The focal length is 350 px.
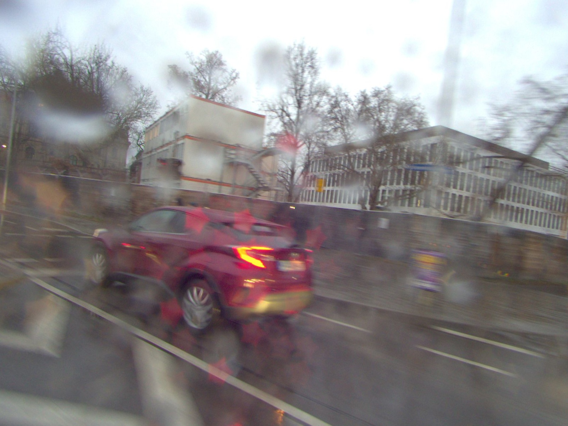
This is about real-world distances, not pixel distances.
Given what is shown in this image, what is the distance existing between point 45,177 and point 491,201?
14.8m

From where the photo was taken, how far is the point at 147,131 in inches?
1523

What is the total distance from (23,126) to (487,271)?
1468 cm

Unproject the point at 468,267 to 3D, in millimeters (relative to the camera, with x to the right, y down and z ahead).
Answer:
(7394, 2082, 13727)

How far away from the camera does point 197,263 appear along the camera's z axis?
4390mm

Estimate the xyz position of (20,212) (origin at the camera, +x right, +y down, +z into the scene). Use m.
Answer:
(-4.00, 0.00, 5.48)

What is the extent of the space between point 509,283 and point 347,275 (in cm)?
753

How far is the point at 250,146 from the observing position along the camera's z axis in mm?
27602

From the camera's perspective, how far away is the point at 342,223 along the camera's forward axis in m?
17.4

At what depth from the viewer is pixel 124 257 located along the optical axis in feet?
17.7

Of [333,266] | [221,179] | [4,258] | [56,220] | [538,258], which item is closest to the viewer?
[4,258]

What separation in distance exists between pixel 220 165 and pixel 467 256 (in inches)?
718

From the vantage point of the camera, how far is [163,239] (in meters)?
4.84

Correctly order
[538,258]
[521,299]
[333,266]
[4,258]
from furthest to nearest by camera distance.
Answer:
[538,258]
[333,266]
[521,299]
[4,258]

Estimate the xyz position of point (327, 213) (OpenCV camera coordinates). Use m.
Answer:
(2.28, 0.02, 17.99)

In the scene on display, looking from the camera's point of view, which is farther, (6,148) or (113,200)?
(113,200)

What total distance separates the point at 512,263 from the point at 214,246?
14185 millimetres

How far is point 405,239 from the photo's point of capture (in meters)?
15.1

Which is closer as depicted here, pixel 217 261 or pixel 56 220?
pixel 217 261

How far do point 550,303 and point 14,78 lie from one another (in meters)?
13.6

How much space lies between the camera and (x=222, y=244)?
4285 mm

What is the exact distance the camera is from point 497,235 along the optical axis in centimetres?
1348

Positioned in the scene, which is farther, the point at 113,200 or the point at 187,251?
the point at 113,200
